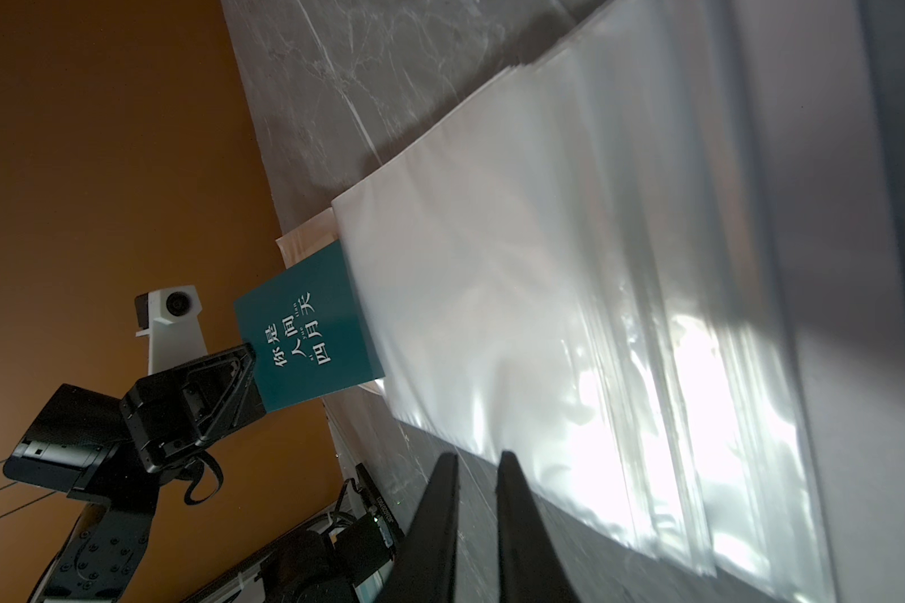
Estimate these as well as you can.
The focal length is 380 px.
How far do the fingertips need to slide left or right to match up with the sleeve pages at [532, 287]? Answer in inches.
right by 0.7 inches
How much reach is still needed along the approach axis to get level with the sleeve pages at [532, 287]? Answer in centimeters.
5.1 centimeters
